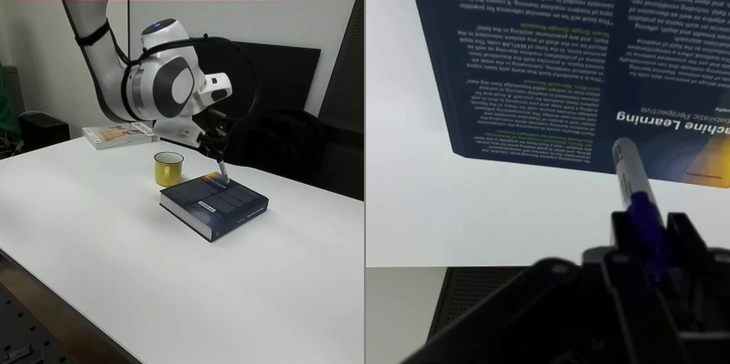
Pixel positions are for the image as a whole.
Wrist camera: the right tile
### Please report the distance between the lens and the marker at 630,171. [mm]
approximately 211 millimeters

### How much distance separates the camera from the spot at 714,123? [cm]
approximately 25.9 centimeters

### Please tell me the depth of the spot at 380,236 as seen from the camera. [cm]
approximately 53.5 centimeters

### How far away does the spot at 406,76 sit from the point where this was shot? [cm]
approximately 31.7 centimeters

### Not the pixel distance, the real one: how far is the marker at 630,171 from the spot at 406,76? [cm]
approximately 19.3 centimeters

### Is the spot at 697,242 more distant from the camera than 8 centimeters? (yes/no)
yes

